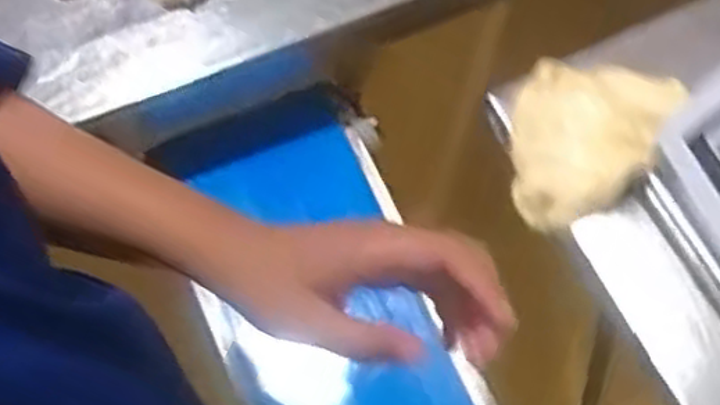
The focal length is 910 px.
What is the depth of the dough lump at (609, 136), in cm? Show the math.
Edge pixels: (511, 102), (686, 102)
Actual size: about 10.7 cm
Size in the image = 686 - 511 = 175 px
Depth = focal length * actual size / size in the image = 910 * 10.7 / 175 = 55.6 cm
